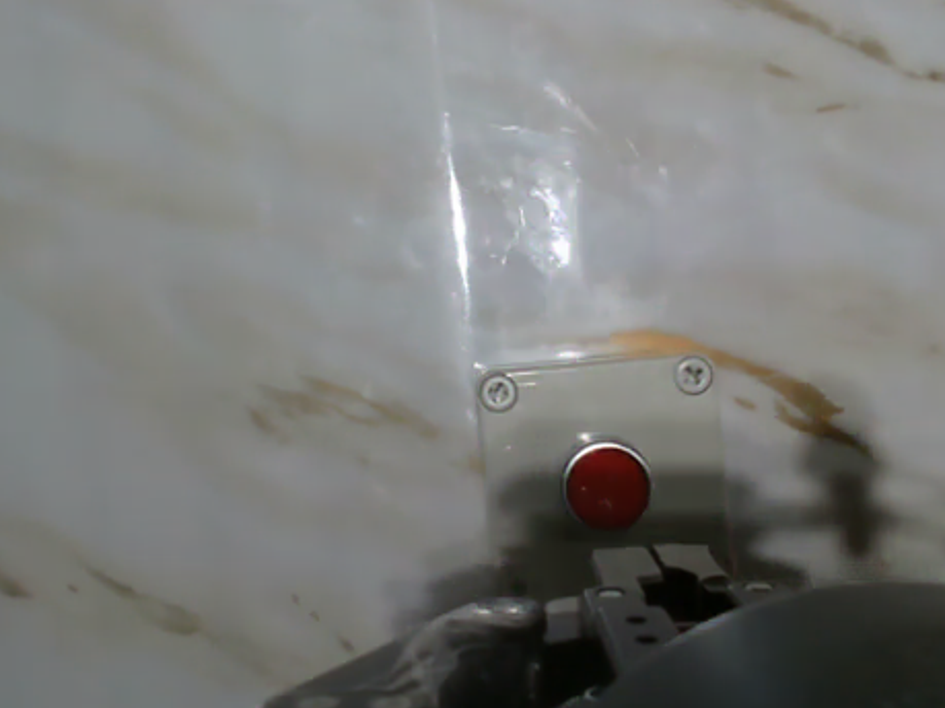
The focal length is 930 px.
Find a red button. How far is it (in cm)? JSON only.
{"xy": [604, 484], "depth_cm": 27.5}
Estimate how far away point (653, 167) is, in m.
0.365
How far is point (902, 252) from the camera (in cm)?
36.3
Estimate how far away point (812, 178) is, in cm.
36.3
